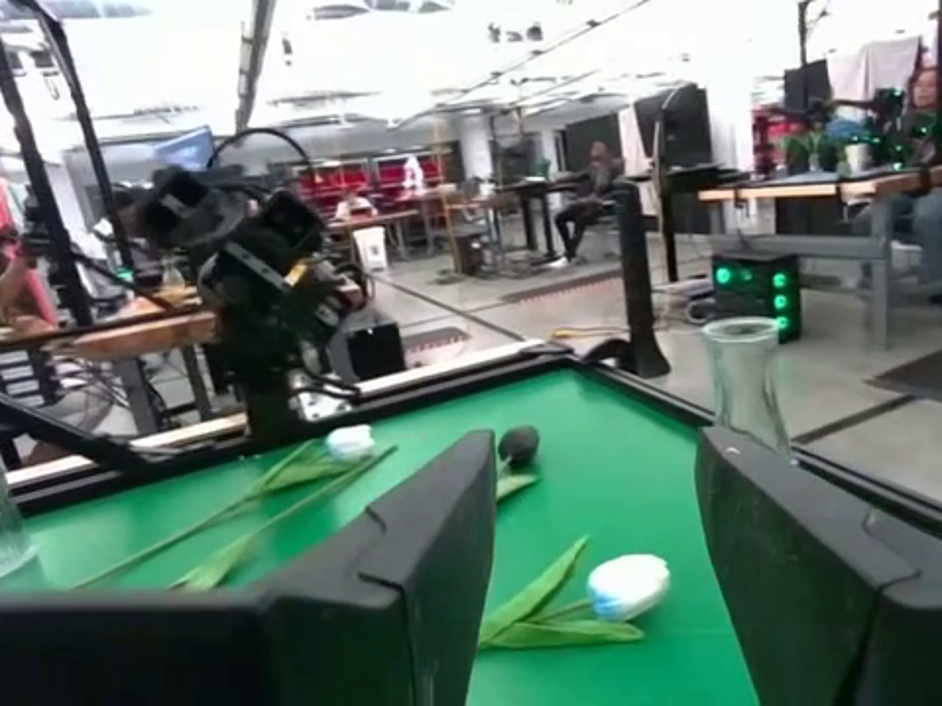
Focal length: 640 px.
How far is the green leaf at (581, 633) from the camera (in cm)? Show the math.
Physical size ≈ 8.0 cm
Opposite edges: (496, 636), (641, 631)
Apparent size = sqrt((641 - 496)^2 + (636 - 631)^2) = 145 px
Distance = focal length * physical size / apparent size = 640 * 8.0 / 145 = 35.3 cm
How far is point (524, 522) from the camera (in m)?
0.469
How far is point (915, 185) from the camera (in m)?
3.072
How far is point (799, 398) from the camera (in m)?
2.790
